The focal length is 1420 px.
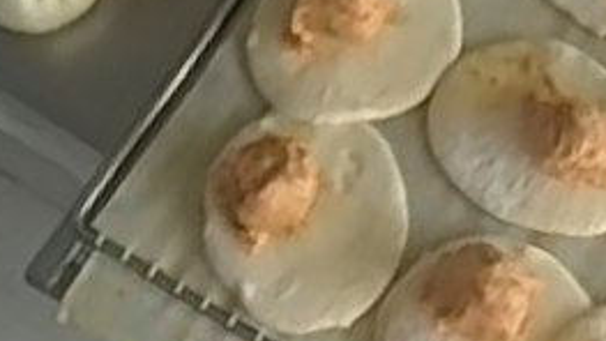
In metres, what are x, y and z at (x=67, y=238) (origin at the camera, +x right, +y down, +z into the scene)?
(-0.105, 0.031, 0.653)

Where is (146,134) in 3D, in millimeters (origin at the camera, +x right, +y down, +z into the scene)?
(-71, -16, 660)

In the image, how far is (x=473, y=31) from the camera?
649 millimetres

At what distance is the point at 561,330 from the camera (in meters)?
0.59

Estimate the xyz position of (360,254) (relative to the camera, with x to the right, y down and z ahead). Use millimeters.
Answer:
(25, 37, 619)

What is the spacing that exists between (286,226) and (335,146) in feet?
0.15

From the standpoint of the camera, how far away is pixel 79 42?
28.29 inches

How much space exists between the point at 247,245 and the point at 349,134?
2.66 inches

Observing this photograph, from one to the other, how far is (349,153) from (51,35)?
0.17 metres

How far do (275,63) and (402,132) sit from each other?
0.216 feet

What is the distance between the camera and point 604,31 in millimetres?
644

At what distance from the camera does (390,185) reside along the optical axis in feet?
2.06

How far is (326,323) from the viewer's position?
0.62m

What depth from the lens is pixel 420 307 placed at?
0.61m

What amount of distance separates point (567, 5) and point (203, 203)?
19.0cm

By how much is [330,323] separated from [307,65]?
118 mm

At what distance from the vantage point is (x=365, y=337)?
0.61 meters

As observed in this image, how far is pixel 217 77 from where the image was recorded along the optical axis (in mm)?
651
